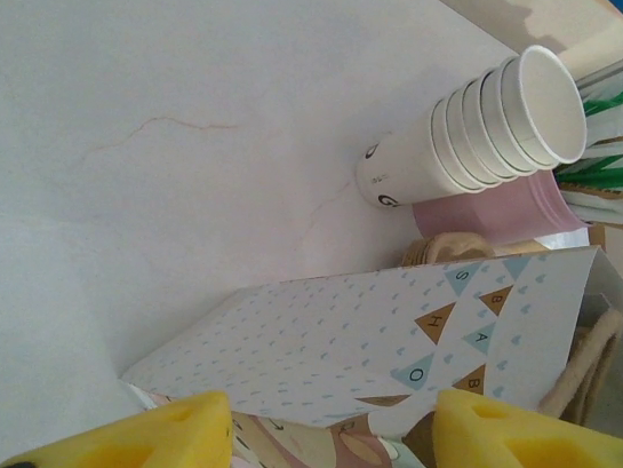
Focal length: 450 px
The spot at (573, 242) is how far from the camera?
A: 29 centimetres
B: 88 centimetres
C: 42 centimetres
D: 61 centimetres
D
The spot at (573, 242) is how far from the spot at (485, 140)?
A: 38 centimetres
B: 71 centimetres
C: 250 centimetres
D: 133 centimetres
A
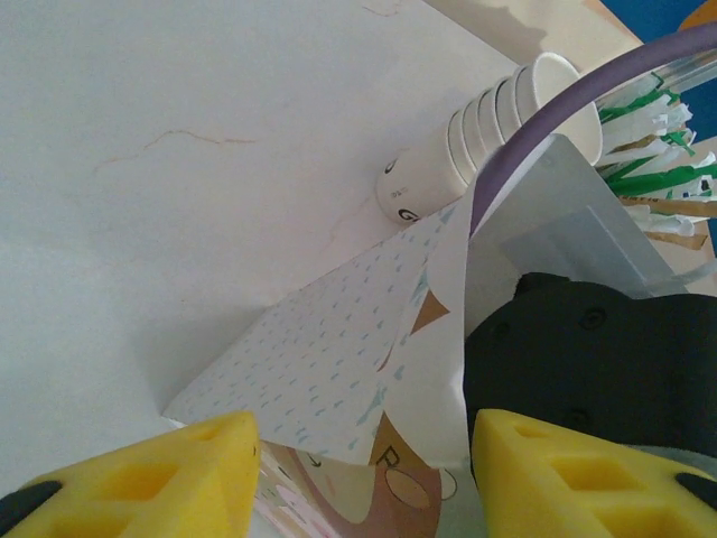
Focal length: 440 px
The spot at (196, 286) is how far from the camera?
A: 54 centimetres
B: 158 centimetres
C: 32 centimetres
D: 93 centimetres
C
The spot at (196, 286) is how far from the spot at (333, 144)?
A: 19 centimetres
B: 13 centimetres
C: 29 centimetres
D: 9 centimetres
A
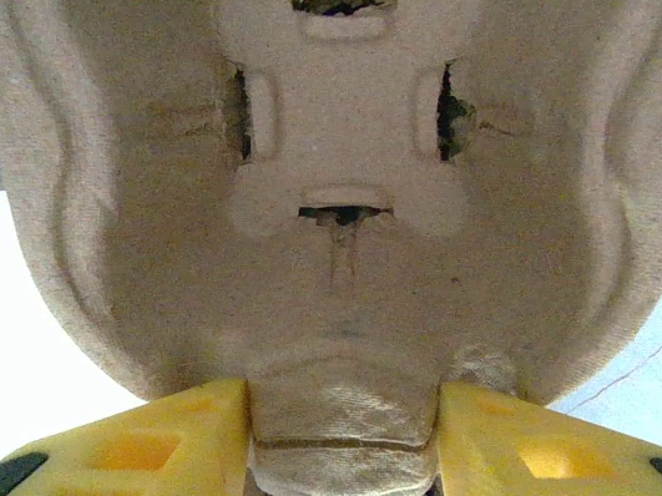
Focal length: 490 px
The spot at (208, 374) is how far from the camera?
A: 9 centimetres
B: 5 centimetres
A
The spot at (301, 85) is how far from the spot at (100, 457)?
A: 8 centimetres
B: 11 centimetres
A
